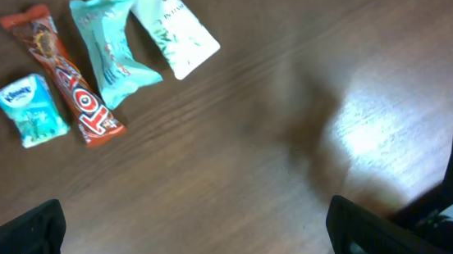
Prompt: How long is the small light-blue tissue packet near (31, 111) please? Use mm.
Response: 75 mm

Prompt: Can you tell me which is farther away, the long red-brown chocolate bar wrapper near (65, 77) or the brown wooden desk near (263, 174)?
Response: the brown wooden desk

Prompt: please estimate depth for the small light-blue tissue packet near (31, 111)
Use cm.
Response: 29.8 cm

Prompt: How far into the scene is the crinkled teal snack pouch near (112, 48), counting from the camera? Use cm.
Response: 27.8 cm

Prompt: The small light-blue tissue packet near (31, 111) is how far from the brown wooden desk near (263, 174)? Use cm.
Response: 30.9 cm

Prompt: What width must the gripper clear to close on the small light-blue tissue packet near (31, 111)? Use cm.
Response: 5.0 cm

